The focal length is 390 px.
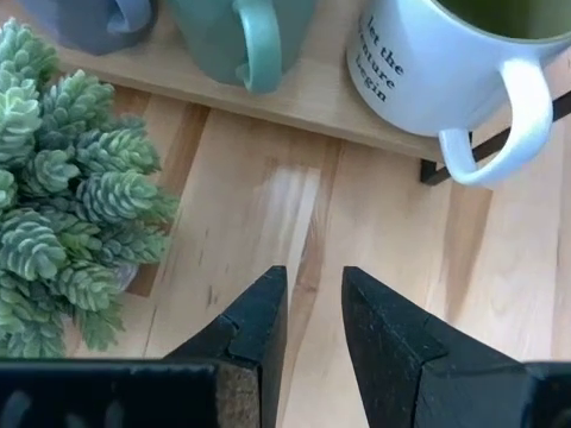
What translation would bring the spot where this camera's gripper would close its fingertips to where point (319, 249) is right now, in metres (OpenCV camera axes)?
(0.013, 0.003, 0.148)

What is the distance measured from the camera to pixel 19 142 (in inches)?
4.97

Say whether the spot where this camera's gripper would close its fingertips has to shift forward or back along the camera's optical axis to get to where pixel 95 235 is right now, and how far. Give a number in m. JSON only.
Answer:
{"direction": "forward", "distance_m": 0.048}

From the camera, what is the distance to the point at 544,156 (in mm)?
288

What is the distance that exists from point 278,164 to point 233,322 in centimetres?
20.6

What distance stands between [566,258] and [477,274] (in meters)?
0.069

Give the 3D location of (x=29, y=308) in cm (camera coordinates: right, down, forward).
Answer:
(-9.2, 3.4, 13.7)

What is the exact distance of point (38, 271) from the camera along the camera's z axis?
0.126 m

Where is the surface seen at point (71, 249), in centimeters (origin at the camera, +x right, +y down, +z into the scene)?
(-8.3, 1.4, 14.9)

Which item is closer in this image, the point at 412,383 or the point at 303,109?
the point at 412,383

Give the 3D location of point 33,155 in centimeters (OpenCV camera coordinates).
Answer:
(-9.3, -2.2, 14.2)

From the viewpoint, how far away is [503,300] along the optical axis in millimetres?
259

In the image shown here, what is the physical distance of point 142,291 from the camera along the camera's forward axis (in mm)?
241

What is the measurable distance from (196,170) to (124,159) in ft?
0.349

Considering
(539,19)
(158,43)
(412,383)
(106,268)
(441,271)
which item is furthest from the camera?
(441,271)

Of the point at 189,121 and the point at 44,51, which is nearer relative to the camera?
the point at 44,51

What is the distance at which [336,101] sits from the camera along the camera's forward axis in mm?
238

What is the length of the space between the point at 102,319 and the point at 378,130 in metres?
0.181

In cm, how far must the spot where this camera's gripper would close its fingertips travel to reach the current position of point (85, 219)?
10.1

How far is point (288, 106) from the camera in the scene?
236mm

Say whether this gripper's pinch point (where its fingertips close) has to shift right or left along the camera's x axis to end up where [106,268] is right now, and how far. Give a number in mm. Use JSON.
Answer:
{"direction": "left", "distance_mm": 84}

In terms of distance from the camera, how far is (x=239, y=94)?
9.25 inches

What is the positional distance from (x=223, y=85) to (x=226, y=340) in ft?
0.654

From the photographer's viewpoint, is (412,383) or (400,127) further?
(400,127)

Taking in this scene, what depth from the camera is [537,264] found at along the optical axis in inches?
10.50

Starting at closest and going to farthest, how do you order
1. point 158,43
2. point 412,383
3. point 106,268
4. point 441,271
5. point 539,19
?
point 412,383 < point 106,268 < point 539,19 < point 158,43 < point 441,271

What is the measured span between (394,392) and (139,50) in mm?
238
